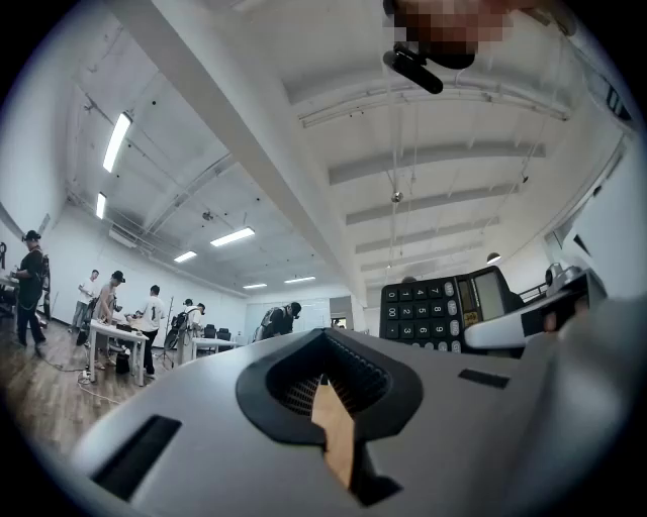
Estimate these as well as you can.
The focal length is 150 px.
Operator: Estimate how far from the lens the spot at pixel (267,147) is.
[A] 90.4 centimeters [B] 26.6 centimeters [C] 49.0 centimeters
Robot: A
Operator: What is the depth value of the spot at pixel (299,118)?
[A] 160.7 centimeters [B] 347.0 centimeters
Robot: A
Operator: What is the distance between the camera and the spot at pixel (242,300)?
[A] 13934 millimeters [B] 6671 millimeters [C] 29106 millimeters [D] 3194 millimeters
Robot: B
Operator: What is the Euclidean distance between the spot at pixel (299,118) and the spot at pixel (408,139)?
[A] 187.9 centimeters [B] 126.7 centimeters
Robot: A
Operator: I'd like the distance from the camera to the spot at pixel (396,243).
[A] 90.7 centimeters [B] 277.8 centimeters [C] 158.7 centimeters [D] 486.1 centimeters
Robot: D
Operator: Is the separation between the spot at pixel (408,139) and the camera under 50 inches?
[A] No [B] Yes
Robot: A
